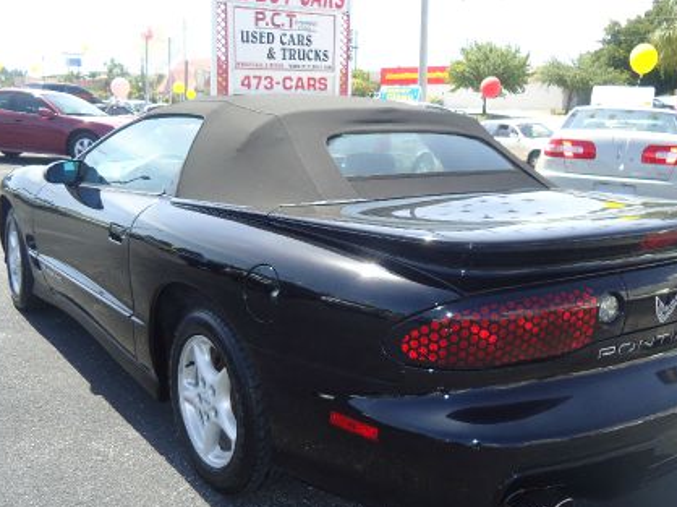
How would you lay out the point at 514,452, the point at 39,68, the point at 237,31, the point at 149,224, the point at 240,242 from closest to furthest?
the point at 514,452
the point at 240,242
the point at 149,224
the point at 237,31
the point at 39,68

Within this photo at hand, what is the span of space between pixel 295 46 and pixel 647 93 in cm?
2223

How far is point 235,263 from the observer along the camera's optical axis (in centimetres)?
258

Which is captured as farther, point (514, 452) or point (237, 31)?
point (237, 31)

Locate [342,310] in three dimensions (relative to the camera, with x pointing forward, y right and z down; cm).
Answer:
(220, 1, 16)

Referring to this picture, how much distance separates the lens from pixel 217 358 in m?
2.78

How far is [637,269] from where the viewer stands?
93.6 inches

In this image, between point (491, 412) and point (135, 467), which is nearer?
point (491, 412)

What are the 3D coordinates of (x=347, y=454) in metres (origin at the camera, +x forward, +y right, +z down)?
(2.25, 0.03, 0.59)

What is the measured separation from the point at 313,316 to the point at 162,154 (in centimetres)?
168

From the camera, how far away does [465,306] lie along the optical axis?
6.83 ft

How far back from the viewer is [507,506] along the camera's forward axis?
2.12m

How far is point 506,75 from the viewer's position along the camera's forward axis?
61.4m

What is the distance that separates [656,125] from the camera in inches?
388

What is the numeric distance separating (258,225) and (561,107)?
235 feet

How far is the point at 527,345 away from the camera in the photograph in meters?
2.14

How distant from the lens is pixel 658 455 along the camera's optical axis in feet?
7.58

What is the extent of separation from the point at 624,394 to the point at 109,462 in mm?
2005

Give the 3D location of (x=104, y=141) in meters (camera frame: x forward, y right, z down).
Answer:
(4.26, -1.30, -0.62)

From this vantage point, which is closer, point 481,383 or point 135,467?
point 481,383

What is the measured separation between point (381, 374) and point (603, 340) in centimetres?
68

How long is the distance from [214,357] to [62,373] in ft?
5.35

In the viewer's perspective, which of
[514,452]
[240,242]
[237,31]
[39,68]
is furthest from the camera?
[39,68]
